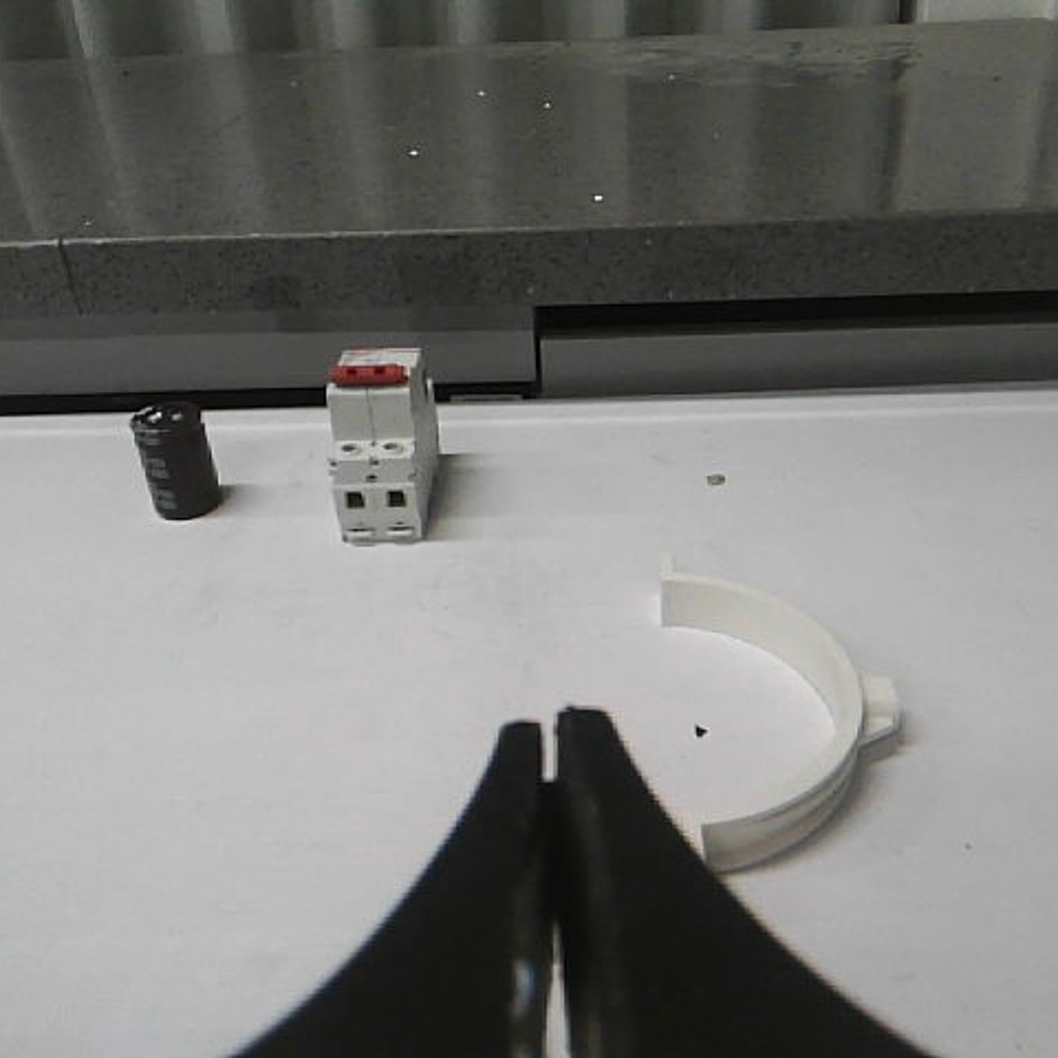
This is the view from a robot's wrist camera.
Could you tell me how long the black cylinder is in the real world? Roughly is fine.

Somewhere around 0.05 m.

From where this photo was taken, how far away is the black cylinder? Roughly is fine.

That's 0.47 m.

